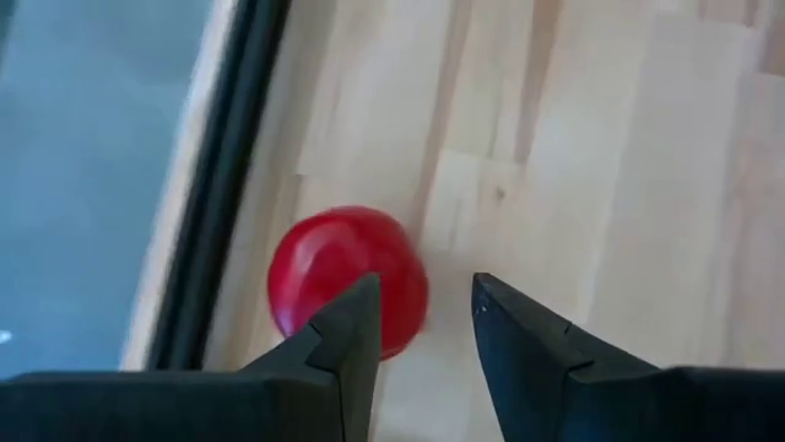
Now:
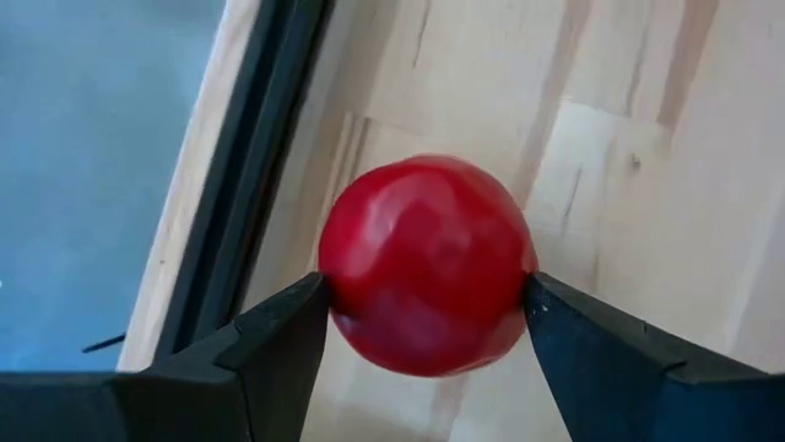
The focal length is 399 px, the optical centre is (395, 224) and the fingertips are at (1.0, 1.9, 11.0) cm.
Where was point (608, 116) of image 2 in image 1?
[477, 158]
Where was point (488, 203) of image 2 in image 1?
[382, 239]
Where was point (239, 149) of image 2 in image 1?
[200, 208]
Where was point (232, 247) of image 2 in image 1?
[199, 281]
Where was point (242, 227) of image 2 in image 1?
[206, 265]
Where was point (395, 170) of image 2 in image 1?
[315, 220]
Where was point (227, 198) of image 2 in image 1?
[193, 244]
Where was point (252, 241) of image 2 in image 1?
[214, 276]
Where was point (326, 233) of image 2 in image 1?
[271, 269]
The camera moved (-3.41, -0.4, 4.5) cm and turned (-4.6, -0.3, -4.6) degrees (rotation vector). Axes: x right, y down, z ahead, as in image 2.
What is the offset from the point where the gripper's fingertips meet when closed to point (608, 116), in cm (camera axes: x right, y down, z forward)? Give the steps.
In image 1: (477, 158)
Lens distortion: small
Corrected for the turn = (477, 158) rotated by (4.6, 0.3, 4.6) degrees = (487, 132)
Disparity in x = 487 - 608 = -121 px
Pixels from centre = 487 - 395 = 92 px
Depth = (focal length × move right - pixels from centre × move ahead) / disparity = (399 × (-3.41) - 92 × 4.5) / (-121) = (-1360.59 - 414) / (-121) = -1774.59 / (-121) = 14.7 cm
Right of the camera = (x - centre x) × depth / focal length = (608 - 395) × 14.7 / 399 = 7.8 cm
Down from the camera = (y - centre y) × depth / focal length = (116 - 224) × 14.7 / 399 = -4.0 cm
From the fingertips = (right, down, depth) - fingertips = (7.8, -4.0, 14.7) - (1.0, 1.9, 11.0) = (6.8, -5.9, 3.7) cm
If I closed now, would that point be between the fingertips? no
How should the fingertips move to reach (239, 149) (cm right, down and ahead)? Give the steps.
In image 1: (200, 208)
Lens distortion: small
Corrected for the turn = (200, 208) rotated by (4.6, 0.3, 4.6) degrees = (204, 160)
Disparity in x = 204 - 239 = -35 px
Pixels from centre = 204 - 395 = -191 px
Depth = (focal length × move right - pixels from centre × move ahead) / disparity = (399 × (-3.41) - (-191) × 4.5) / (-35) = (-1360.59 - (-859.5)) / (-35) = -501.09 / (-35) = 14.3 cm
Right of the camera = (x - centre x) × depth / focal length = (239 - 395) × 14.3 / 399 = -5.6 cm
Down from the camera = (y - centre y) × depth / focal length = (149 - 224) × 14.3 / 399 = -2.7 cm
From the fingertips = (right, down, depth) - fingertips = (-5.6, -2.7, 14.3) - (1.0, 1.9, 11.0) = (-6.6, -4.6, 3.3) cm
If I closed now, would that point be between the fingertips? no
